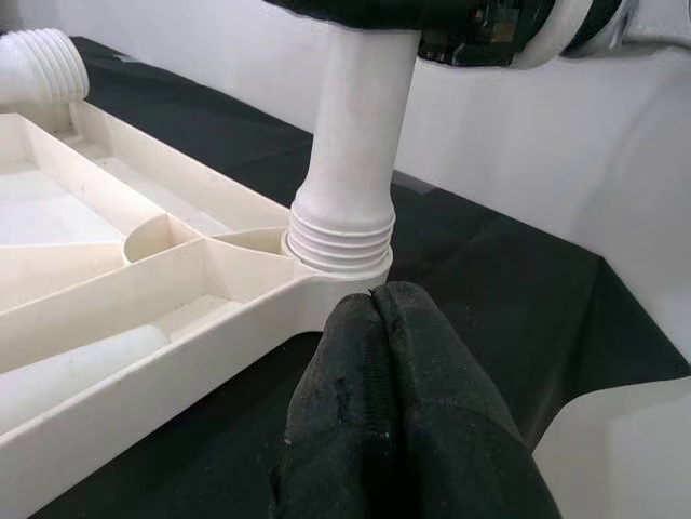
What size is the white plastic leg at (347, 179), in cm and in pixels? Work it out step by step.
Actual size ≈ 9.9 cm
Edge pixels: (334, 272), (370, 31)
Size in pixels = √((370 − 334)² + (272 − 31)²) = 244 px
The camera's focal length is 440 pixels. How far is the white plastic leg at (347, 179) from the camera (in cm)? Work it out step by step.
Distance from the camera = focal length × actual size / size in pixels = 440 × 9.9 / 244 = 17.9 cm
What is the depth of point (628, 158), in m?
0.30
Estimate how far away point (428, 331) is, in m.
0.07
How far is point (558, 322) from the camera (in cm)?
26.5
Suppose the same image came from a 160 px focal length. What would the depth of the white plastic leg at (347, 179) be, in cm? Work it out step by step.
Distance from the camera = focal length × actual size / size in pixels = 160 × 9.9 / 244 = 6.5 cm
